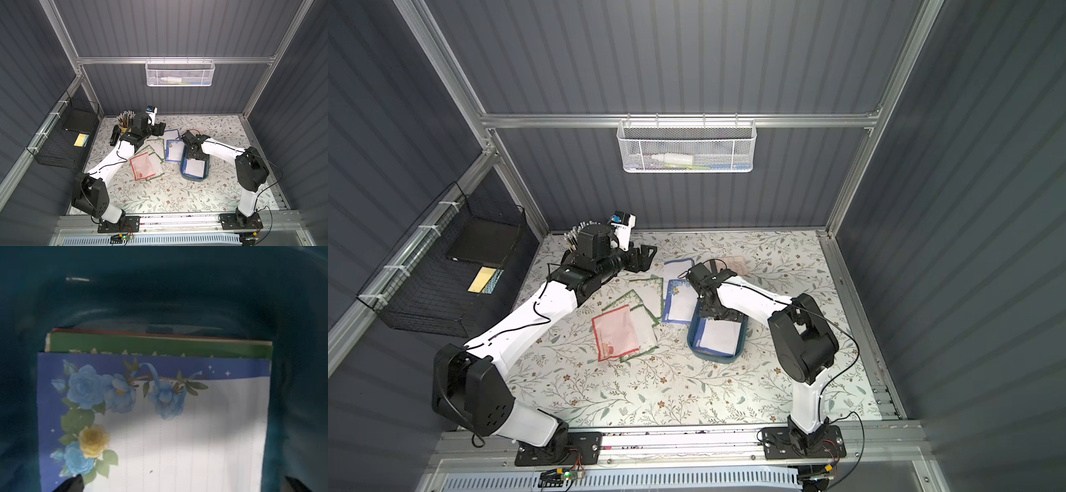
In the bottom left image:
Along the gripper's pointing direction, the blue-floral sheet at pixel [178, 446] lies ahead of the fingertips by 3 cm.
